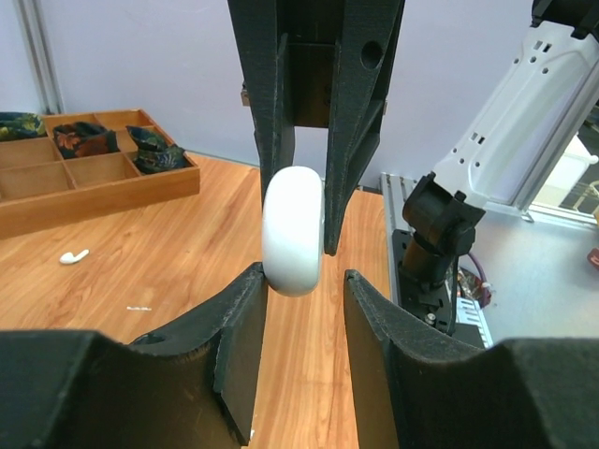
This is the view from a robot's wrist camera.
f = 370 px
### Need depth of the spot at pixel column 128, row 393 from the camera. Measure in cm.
The depth is 4.4 cm.

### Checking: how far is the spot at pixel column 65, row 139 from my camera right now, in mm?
Depth: 538 mm.

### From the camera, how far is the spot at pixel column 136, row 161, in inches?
Around 22.4 in.

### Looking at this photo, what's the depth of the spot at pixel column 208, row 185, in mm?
The spot at pixel column 208, row 185 sits about 636 mm away.

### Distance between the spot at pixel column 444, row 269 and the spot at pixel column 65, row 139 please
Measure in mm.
Approximately 578 mm.

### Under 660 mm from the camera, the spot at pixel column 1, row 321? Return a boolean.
true

